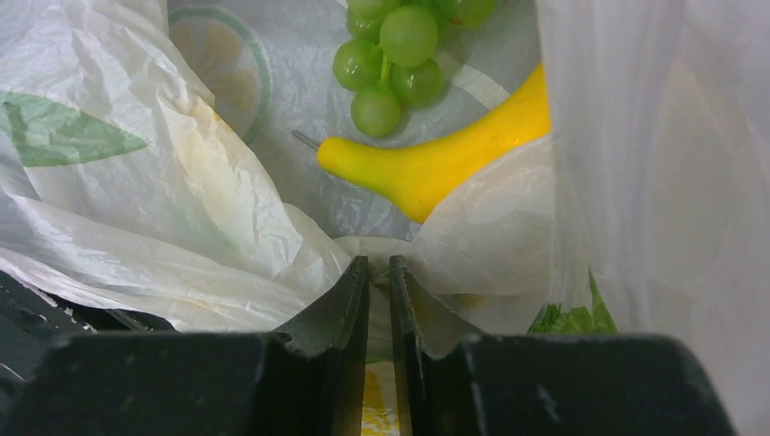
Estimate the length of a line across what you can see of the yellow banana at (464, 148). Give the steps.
Real span: about 7.0 cm
Edge pixels: (359, 186), (549, 119)
Apparent span = sqrt((549 - 359)^2 + (186 - 119)^2) = 201 px
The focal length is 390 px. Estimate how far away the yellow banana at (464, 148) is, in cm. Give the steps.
Depth = focal length * real span / apparent span = 390 * 7.0 / 201 = 13.6 cm
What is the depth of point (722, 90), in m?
0.143
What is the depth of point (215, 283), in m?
0.148
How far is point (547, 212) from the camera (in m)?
0.133
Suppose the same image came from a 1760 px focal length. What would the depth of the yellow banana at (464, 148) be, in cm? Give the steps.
Depth = focal length * real span / apparent span = 1760 * 7.0 / 201 = 61.3 cm
